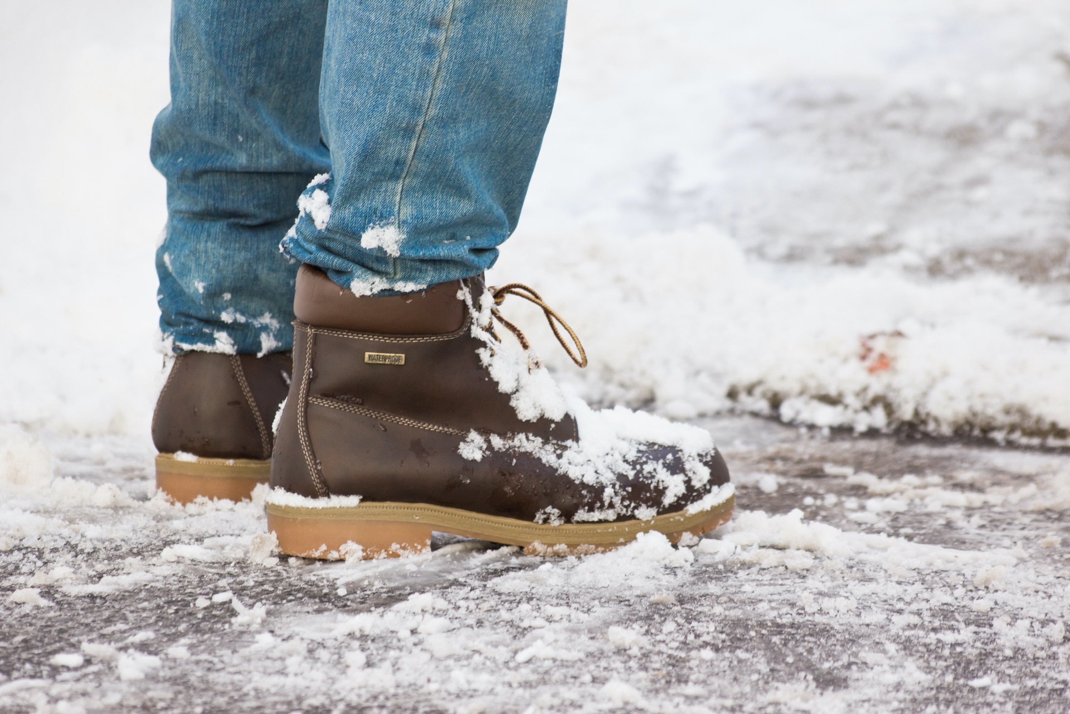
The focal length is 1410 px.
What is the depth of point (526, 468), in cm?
93.2
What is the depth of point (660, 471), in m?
0.968
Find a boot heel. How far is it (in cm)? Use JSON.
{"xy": [349, 536], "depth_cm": 90.5}
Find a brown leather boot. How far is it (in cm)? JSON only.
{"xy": [466, 436], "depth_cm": 92.3}
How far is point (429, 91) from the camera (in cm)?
83.9
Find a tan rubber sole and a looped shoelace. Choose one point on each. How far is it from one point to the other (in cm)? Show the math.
Tan rubber sole: pixel (429, 518), depth ~ 91.4 cm
Looped shoelace: pixel (546, 312), depth ~ 99.7 cm
Gap across the image ~ 15.6 cm
Depth gap = 99.7 - 91.4 = 8.3 cm
Distance = sqrt(gap across the image**2 + depth gap**2) = sqrt(15.6**2 + 8.3**2) = 17.7 cm
